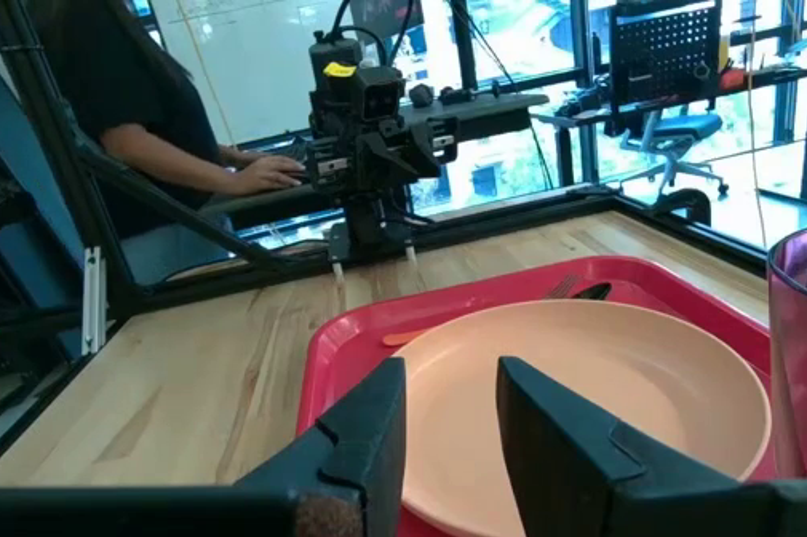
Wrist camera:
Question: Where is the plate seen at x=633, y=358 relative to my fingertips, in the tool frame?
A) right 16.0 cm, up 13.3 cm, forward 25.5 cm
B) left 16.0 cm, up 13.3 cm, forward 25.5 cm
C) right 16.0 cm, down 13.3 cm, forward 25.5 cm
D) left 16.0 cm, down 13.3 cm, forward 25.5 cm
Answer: C)

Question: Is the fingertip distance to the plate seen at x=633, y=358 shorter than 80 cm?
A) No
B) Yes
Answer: B)

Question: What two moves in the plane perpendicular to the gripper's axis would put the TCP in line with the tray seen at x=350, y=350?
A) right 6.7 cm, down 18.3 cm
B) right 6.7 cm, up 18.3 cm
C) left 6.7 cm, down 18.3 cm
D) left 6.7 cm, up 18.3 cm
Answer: C)

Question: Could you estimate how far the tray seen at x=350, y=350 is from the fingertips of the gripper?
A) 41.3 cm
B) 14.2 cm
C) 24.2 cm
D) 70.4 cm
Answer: A)

